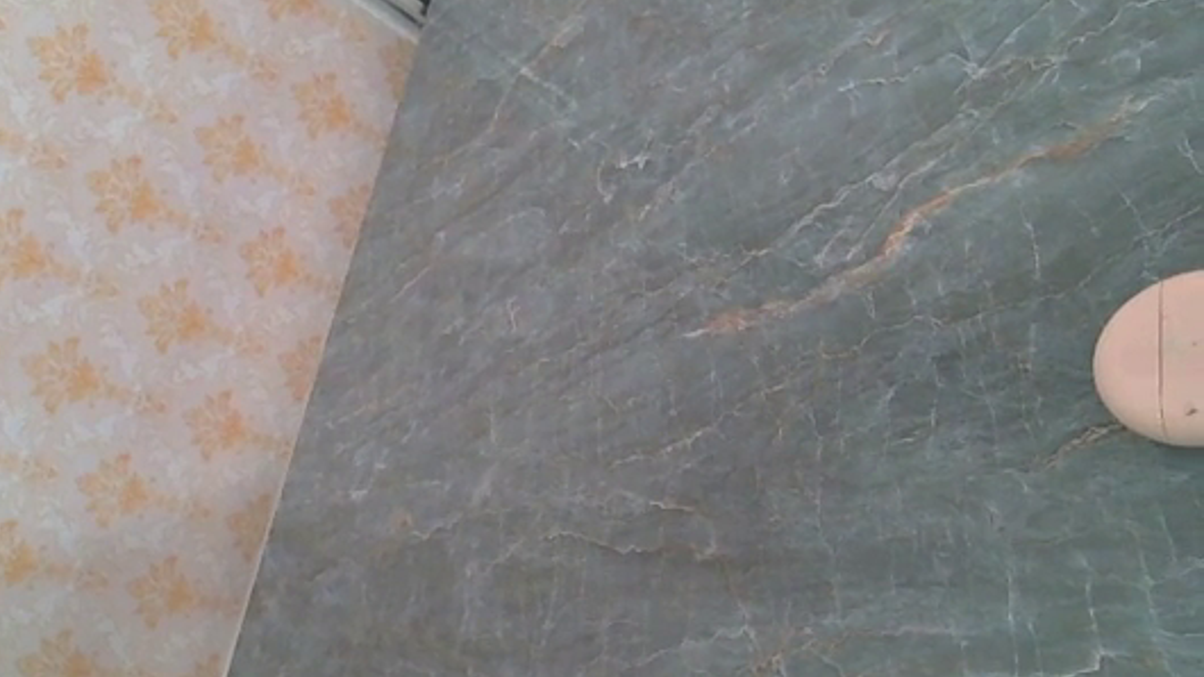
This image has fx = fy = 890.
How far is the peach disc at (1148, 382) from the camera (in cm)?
25.5
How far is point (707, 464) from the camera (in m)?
0.376
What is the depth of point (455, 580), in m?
0.484
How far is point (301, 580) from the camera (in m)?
0.614
